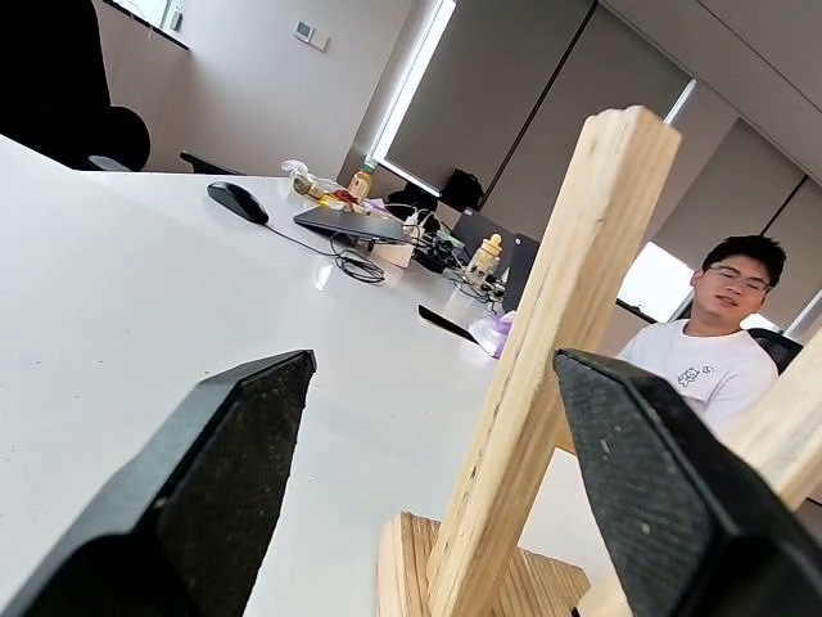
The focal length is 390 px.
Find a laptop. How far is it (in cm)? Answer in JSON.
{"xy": [329, 221], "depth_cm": 84.1}
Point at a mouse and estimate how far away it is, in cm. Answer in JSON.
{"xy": [226, 193], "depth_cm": 63.6}
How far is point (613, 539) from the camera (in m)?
0.071
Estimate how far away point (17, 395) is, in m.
0.185
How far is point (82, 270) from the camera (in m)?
0.295
